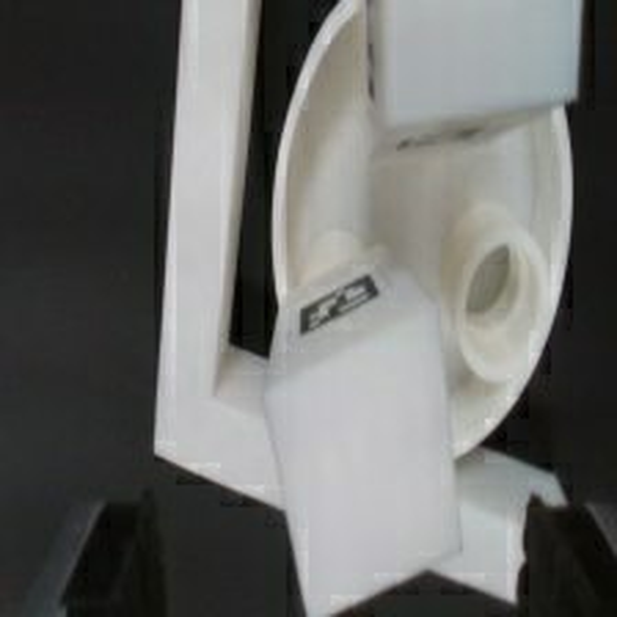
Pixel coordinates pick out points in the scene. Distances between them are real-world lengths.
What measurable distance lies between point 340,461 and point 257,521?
0.133 m

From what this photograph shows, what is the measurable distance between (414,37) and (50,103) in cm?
15.8

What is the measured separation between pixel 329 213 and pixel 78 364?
0.121 metres

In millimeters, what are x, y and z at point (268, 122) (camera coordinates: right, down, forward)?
(-18, -41, 174)

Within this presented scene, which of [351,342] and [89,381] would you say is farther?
[89,381]

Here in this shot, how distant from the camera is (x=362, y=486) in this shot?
0.297 feet

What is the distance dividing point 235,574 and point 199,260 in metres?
0.105

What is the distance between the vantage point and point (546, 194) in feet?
0.504

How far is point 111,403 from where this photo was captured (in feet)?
0.660

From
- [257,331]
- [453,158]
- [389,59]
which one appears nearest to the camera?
[389,59]

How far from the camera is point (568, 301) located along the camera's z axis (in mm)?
184

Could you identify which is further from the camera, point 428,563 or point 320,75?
point 320,75

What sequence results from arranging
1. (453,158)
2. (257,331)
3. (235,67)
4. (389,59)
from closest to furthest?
(389,59) → (235,67) → (453,158) → (257,331)

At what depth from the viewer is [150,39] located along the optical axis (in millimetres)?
170

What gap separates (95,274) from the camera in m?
0.189

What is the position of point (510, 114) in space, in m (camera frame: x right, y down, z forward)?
(0.039, -0.021, 0.086)

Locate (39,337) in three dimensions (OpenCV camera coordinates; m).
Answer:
(-0.122, 0.009, 0.196)

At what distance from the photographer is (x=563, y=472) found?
200 mm

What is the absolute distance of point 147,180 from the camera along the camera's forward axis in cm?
18.0

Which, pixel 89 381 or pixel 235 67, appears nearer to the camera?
pixel 235 67

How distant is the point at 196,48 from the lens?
14.1cm

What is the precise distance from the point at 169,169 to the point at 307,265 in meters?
0.061

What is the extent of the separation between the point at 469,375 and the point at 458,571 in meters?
0.044
